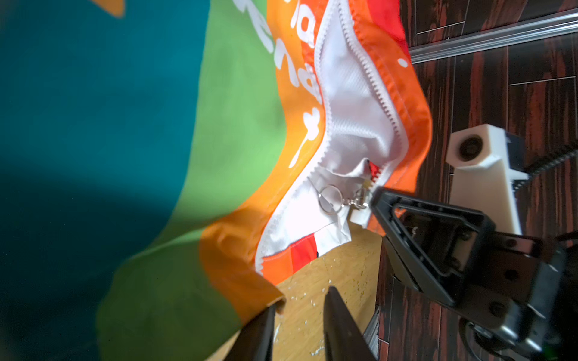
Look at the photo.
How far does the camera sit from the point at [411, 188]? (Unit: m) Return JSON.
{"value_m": 0.15}
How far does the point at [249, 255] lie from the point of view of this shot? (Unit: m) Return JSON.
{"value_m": 0.10}
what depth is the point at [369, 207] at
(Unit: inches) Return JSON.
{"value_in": 5}
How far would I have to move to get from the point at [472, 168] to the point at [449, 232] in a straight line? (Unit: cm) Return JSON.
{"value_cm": 6}
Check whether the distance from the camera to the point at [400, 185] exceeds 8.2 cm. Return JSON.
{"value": true}
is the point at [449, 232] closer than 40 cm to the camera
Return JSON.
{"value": true}
